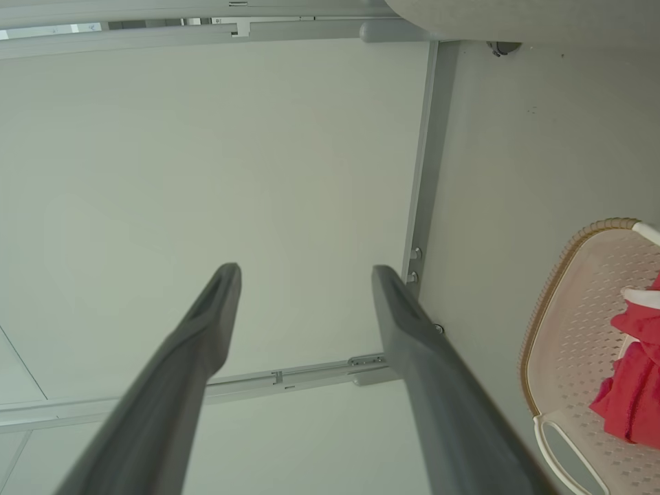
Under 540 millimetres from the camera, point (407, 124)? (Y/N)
N
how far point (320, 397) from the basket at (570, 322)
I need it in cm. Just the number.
72.6
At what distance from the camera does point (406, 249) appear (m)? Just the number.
1.001
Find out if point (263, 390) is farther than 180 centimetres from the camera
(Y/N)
N
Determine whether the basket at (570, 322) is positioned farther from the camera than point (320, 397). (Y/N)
N
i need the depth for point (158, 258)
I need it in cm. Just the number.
84.6
